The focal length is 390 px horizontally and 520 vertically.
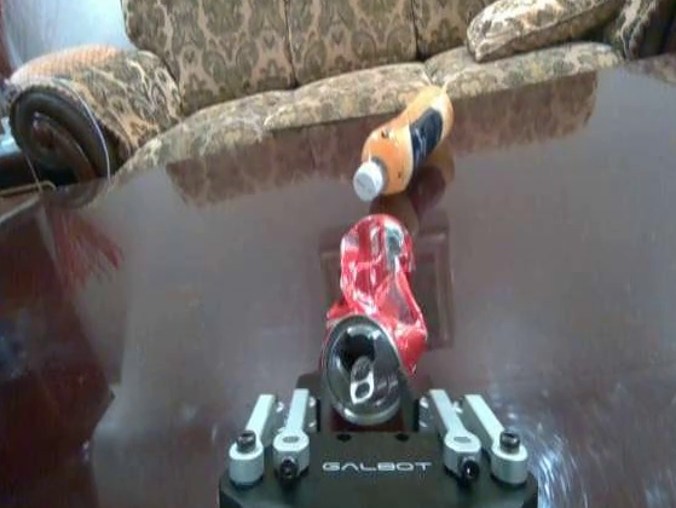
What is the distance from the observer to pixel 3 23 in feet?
6.72

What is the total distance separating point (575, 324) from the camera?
0.948 feet

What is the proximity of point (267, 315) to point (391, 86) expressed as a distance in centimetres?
98.4

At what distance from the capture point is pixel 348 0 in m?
1.64

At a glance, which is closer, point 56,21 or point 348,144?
point 348,144

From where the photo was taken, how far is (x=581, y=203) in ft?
1.36

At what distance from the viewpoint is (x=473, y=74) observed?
1.17 metres

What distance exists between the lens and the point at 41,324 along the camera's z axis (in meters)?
0.45

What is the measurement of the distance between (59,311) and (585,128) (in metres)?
0.72

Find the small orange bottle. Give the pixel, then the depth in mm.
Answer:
[408,144], 474 mm

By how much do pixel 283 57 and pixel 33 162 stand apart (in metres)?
0.99

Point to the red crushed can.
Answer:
(375,313)

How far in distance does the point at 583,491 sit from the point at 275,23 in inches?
69.37

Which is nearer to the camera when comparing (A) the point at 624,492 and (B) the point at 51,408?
(A) the point at 624,492

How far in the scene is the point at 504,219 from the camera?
0.42 m

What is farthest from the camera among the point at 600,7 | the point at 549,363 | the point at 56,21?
the point at 56,21

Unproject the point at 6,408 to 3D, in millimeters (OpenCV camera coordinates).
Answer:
(-296, 103, 351)

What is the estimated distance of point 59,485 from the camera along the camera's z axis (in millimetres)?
270

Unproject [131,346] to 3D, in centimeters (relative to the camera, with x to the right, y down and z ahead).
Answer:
(-20.3, 6.8, 38.5)
